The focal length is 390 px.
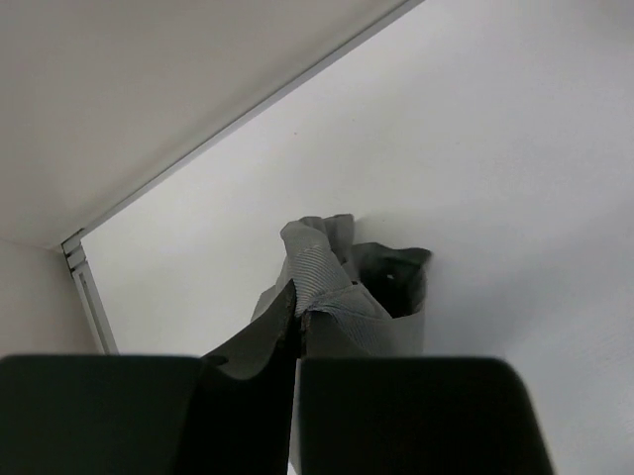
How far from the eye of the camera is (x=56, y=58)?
0.41 metres

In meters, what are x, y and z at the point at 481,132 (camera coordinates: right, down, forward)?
(0.218, -0.144, 0.511)

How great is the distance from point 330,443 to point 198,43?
21.75 inches

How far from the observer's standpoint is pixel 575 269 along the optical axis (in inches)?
17.45

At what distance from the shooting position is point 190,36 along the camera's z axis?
18.67 inches

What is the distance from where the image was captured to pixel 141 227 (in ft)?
2.04

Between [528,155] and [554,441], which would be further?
[528,155]

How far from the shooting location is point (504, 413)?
31 millimetres

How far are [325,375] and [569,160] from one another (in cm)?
55.0

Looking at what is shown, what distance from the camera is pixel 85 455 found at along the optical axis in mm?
29

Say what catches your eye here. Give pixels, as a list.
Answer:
- ribbed grey fabric (332, 287)

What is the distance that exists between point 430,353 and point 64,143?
0.54m

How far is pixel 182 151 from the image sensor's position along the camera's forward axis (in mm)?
633

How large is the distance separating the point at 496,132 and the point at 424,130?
9.2 centimetres

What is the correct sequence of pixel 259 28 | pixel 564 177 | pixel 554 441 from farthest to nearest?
pixel 259 28 > pixel 564 177 > pixel 554 441

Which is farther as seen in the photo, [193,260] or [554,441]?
[193,260]

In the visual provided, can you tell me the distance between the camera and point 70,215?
0.63 metres

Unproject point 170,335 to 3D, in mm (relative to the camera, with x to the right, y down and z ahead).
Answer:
(-211, 137, 559)
